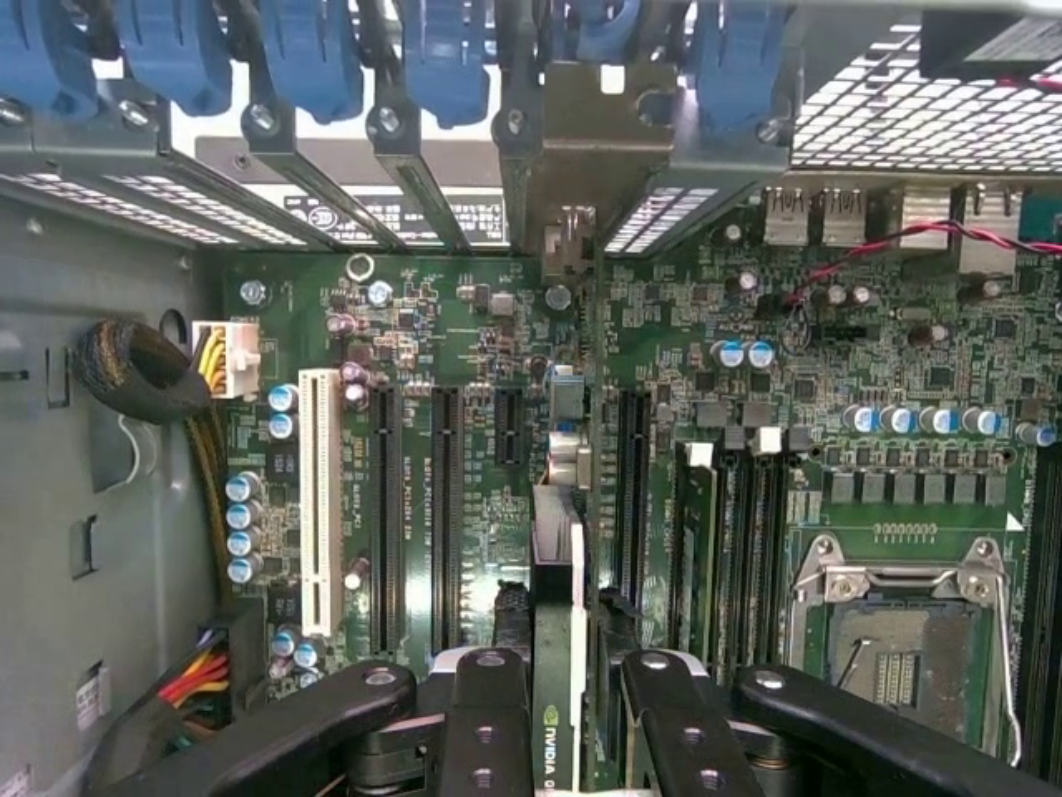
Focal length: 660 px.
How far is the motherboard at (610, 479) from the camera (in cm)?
22.4
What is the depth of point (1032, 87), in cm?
11.5
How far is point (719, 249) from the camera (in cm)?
21.3
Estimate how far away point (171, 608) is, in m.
0.199
